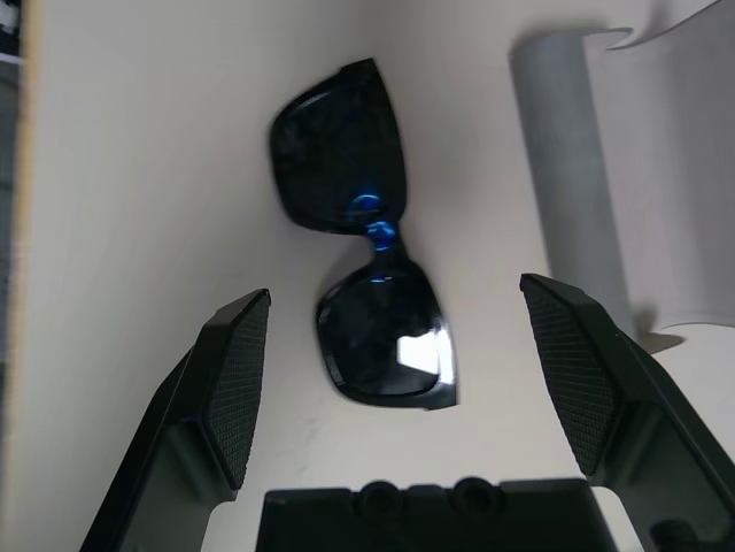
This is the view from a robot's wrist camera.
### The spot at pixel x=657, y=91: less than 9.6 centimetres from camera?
No.

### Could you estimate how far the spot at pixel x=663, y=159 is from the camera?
23.8 centimetres.

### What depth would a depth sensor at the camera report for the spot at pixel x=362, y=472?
20.1 centimetres.

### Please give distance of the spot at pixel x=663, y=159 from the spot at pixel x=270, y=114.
20.5 centimetres.

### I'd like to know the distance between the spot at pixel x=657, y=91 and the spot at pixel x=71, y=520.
33.3 centimetres.

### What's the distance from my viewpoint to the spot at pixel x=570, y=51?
19.2 centimetres.

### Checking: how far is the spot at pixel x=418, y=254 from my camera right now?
20.5 centimetres.

